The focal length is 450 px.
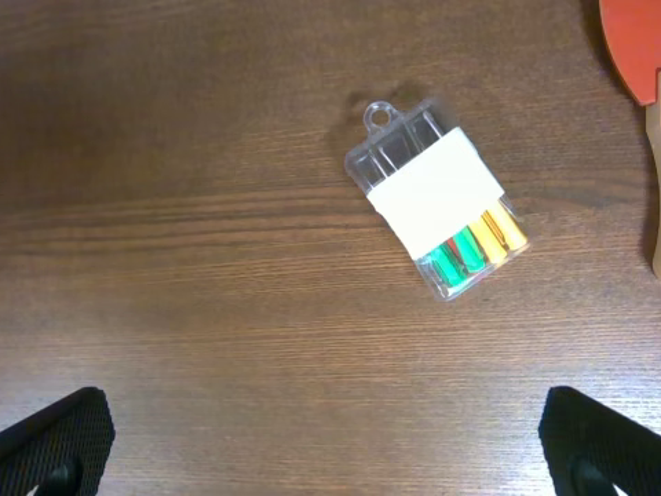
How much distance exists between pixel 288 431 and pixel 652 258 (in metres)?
0.26

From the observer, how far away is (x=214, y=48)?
1.053 feet

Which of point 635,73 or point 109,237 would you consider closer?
point 635,73

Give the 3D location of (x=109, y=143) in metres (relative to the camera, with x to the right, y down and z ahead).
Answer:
(-0.167, -0.079, 0.332)

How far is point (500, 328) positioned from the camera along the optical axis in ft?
0.97

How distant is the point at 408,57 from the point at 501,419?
24.9cm

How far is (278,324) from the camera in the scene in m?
0.32

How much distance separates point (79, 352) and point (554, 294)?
0.34 m

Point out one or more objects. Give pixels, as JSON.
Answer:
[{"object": "clear case", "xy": [442, 196]}]

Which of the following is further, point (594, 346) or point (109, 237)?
point (109, 237)

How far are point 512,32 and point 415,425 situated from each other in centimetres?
26.8

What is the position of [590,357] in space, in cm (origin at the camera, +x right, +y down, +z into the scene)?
(16.6, 7.0, 28.8)

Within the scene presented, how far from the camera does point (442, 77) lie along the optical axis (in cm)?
29.9

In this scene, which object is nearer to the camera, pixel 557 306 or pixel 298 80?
pixel 557 306

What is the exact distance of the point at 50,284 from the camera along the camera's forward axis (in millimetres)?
340

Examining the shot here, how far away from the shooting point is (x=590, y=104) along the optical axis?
0.942 feet

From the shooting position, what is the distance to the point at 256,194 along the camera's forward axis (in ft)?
1.04

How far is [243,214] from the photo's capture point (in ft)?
1.04
